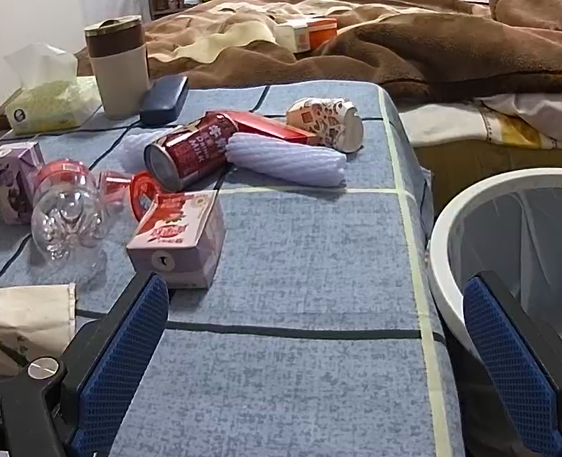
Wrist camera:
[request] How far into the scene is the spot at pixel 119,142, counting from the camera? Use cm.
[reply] roughly 51.1 centimetres
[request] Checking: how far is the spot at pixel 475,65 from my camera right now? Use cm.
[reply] roughly 70.6 centimetres
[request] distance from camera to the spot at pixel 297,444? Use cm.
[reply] roughly 19.1 centimetres
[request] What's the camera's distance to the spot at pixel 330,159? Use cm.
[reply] roughly 35.3 centimetres
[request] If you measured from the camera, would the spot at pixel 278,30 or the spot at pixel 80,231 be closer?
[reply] the spot at pixel 80,231
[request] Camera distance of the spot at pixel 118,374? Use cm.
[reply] roughly 8.8 centimetres
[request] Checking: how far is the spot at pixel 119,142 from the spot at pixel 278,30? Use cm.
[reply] roughly 61.4 centimetres
